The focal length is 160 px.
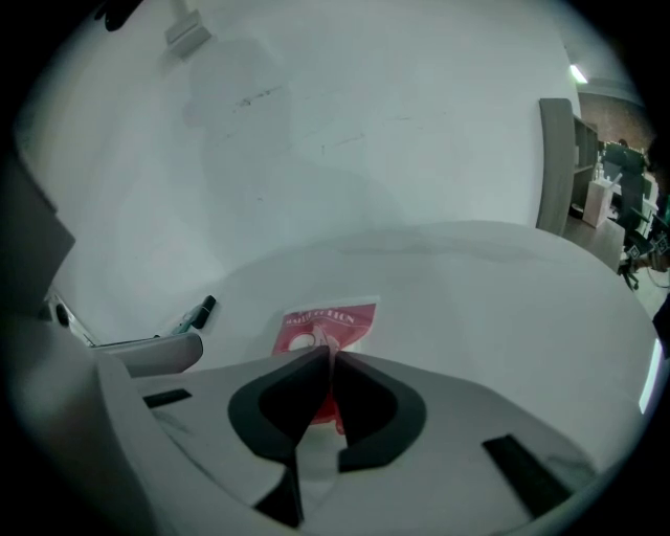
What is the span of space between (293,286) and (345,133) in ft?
0.96

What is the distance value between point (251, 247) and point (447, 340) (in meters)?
0.39

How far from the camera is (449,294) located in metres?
0.13

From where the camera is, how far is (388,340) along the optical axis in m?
0.12

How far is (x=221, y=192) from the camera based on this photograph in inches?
10.72

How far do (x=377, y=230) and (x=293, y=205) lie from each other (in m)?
0.19

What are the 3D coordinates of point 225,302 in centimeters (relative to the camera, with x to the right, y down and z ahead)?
(-21.4, 6.8, 27.1)

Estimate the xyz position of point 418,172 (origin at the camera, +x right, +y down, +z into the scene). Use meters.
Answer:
(0.179, -0.203, 0.281)

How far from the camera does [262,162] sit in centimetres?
25.5

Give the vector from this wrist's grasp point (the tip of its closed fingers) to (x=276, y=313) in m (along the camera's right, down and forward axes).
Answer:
(-0.069, 0.008, 0.090)

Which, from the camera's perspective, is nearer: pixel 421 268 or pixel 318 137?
pixel 421 268

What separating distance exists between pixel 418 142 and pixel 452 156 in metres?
0.10

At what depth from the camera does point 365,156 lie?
26.5 centimetres

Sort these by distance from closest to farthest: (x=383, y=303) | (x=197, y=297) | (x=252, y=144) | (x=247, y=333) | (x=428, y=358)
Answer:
(x=428, y=358)
(x=383, y=303)
(x=247, y=333)
(x=252, y=144)
(x=197, y=297)

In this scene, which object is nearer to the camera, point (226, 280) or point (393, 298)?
point (393, 298)

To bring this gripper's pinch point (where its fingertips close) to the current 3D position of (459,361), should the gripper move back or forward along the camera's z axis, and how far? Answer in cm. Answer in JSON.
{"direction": "back", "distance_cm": 2.1}

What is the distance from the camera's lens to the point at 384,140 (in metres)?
0.25

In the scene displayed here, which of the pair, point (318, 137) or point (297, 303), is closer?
point (297, 303)

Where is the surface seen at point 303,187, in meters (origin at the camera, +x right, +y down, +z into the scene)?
(-0.061, -0.159, 0.289)

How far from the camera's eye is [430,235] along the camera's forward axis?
0.21 meters

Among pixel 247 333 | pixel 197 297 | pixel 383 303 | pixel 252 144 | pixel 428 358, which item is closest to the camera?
pixel 428 358

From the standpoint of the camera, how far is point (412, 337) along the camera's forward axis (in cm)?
11.5

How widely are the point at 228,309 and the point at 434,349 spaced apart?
0.998 ft

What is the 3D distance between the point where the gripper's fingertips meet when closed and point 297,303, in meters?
0.10

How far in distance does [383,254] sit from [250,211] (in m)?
0.28

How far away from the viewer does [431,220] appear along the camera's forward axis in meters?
0.33

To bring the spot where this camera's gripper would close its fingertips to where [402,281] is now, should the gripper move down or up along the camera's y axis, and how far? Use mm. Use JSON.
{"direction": "up", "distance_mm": 38}
